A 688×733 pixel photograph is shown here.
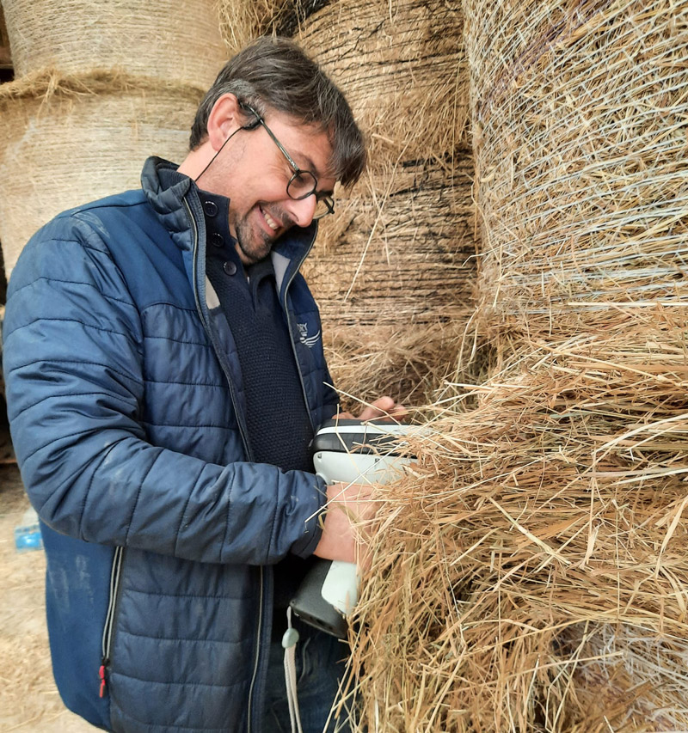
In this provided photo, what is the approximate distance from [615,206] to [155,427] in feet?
2.23

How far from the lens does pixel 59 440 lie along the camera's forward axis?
1.99 ft

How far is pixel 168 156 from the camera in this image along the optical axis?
7.36ft

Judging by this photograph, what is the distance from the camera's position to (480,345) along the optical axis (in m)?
1.12

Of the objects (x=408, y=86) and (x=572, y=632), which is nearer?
(x=572, y=632)

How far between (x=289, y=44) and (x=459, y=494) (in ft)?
2.90

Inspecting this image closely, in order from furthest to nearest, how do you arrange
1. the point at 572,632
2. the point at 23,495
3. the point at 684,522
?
the point at 23,495 → the point at 572,632 → the point at 684,522

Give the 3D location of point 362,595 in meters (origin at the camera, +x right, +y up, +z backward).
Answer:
(0.02, -0.28, -0.65)

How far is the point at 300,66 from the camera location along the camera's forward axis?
942 mm

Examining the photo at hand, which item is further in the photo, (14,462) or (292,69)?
(14,462)

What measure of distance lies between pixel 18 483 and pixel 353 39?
2.86 m

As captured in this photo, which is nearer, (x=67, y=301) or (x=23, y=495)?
(x=67, y=301)

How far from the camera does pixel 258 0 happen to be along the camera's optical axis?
1.67 metres

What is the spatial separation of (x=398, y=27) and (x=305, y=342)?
98 centimetres

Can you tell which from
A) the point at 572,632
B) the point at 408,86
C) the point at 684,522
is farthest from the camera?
the point at 408,86

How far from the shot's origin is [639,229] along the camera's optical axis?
2.12ft

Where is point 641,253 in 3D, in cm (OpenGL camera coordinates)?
(36, 14, -64)

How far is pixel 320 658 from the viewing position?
40.0 inches

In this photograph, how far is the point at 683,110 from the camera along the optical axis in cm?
58

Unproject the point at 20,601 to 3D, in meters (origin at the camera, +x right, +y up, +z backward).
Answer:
(-1.20, -0.87, -1.93)

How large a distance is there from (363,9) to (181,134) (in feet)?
3.57

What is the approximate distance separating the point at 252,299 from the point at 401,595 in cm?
58

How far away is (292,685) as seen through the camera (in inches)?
31.7
